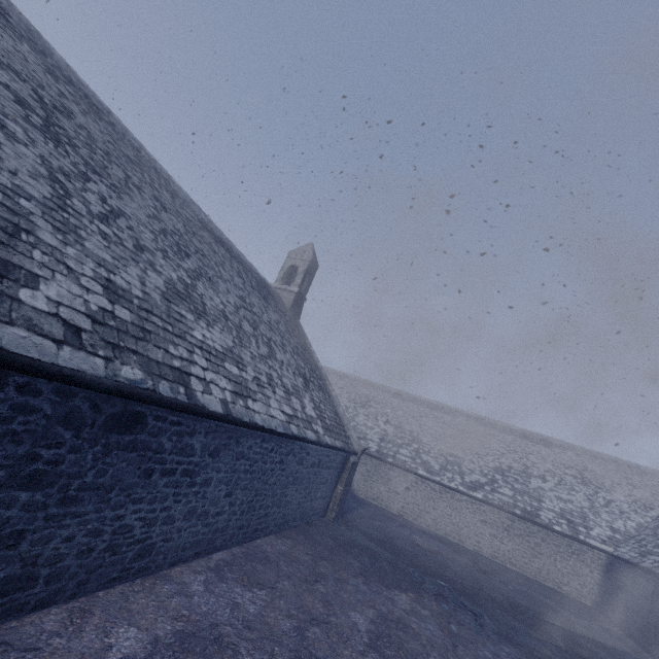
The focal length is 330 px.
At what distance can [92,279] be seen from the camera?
4777 mm

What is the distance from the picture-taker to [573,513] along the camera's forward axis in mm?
19750

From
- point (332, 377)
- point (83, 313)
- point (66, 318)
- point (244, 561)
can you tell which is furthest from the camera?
point (332, 377)

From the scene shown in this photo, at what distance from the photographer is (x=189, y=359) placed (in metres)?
6.10

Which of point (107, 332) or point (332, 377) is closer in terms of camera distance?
point (107, 332)

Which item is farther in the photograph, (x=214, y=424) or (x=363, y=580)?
(x=363, y=580)

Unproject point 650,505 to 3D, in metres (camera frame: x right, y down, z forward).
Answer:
(20.02, 10.96, 20.56)

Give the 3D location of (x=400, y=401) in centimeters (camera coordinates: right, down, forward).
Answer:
(637, 646, 2977)

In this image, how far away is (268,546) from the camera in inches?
344

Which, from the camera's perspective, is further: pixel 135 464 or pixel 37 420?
pixel 135 464

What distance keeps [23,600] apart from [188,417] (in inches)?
108

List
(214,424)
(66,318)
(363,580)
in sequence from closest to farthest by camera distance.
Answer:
(66,318) → (214,424) → (363,580)

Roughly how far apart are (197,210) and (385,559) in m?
14.3

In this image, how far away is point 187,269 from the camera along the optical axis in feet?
27.0

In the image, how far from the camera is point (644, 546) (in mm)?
16781

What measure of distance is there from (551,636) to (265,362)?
12507mm

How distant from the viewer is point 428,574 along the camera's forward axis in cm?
1181

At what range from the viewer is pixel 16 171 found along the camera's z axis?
4508 mm

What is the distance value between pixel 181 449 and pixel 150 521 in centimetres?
119

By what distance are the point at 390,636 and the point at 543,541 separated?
17318 mm

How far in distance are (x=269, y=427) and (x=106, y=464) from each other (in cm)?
365

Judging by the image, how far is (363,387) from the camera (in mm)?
31375

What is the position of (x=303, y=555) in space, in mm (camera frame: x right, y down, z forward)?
(-721, 6206, 9047)
